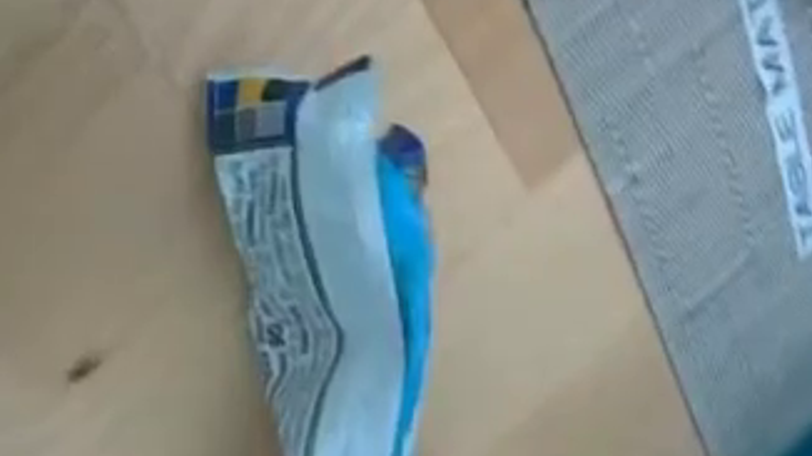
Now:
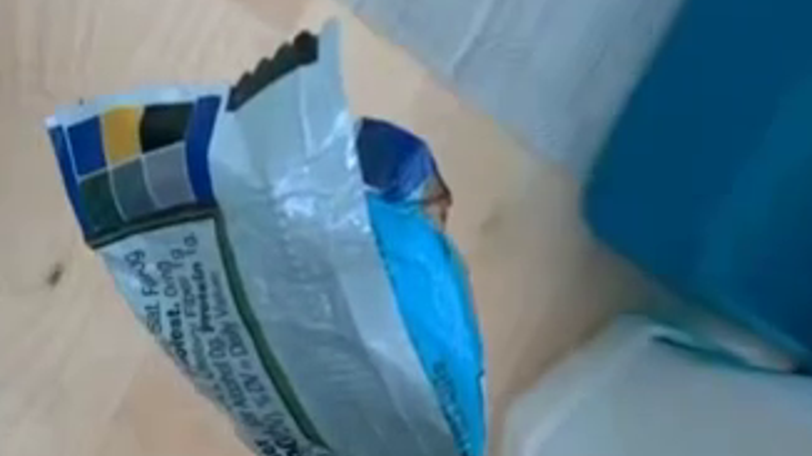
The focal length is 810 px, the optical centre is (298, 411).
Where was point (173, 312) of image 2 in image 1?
moved
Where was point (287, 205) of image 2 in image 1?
moved
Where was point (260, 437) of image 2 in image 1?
moved
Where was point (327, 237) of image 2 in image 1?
moved
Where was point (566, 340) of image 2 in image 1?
out of view
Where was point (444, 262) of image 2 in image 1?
moved
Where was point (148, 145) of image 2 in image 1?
moved
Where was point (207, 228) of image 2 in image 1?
moved
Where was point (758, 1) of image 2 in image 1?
out of view
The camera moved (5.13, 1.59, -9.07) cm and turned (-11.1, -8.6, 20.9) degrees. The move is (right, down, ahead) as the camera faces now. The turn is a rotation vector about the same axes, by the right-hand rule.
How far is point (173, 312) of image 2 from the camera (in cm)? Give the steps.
Same point in image 1: it moved, so can't triangulate
Estimated depth ≈ 8.2 cm
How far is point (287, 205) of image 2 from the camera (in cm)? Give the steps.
Same point in image 1: it moved, so can't triangulate
Estimated depth ≈ 7.4 cm
